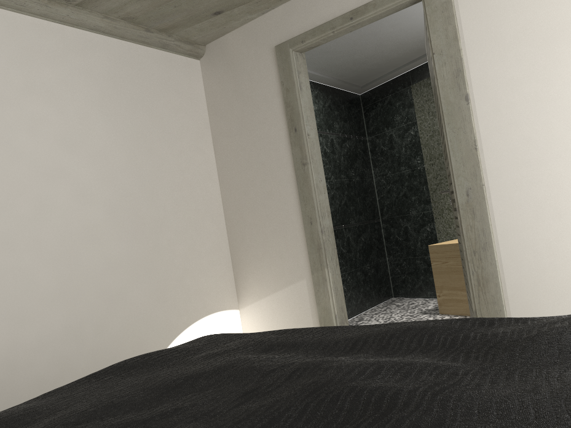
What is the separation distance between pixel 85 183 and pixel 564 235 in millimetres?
2990

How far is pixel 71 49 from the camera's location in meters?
3.80

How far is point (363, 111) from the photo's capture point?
7224mm

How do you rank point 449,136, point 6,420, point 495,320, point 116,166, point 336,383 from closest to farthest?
point 336,383, point 6,420, point 495,320, point 449,136, point 116,166

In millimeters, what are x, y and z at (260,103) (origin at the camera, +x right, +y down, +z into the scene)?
(-192, -872, 4299)

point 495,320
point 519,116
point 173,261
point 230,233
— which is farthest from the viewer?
point 230,233

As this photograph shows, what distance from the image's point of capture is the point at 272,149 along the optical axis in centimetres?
425

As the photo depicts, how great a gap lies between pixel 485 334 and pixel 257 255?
3295 mm

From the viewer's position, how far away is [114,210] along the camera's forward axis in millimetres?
3876

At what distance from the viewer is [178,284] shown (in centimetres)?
423

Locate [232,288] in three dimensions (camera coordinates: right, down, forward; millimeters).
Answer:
(-438, 635, 4687)

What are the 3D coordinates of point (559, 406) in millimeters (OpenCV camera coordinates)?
(396, 282, 736)

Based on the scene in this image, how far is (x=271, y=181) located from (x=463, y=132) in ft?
5.59

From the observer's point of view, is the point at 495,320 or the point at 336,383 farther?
the point at 495,320

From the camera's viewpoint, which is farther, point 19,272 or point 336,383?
point 19,272

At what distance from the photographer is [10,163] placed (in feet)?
11.1

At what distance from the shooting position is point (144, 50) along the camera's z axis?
431 cm

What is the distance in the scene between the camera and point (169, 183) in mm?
4308

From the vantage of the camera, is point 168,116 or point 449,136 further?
point 168,116

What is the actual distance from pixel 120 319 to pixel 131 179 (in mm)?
973

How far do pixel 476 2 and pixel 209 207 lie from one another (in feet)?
8.71

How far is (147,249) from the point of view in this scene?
405 centimetres

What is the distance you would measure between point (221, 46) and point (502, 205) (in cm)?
274
